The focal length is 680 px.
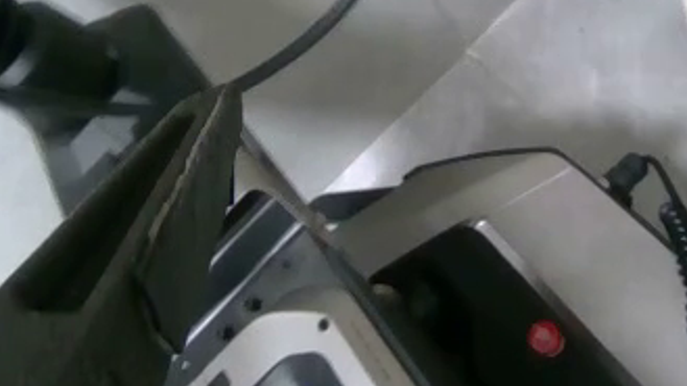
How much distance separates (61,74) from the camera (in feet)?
1.875

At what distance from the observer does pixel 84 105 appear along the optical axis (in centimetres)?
59.0

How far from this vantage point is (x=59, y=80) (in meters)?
0.572

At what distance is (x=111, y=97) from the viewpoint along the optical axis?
2.025ft
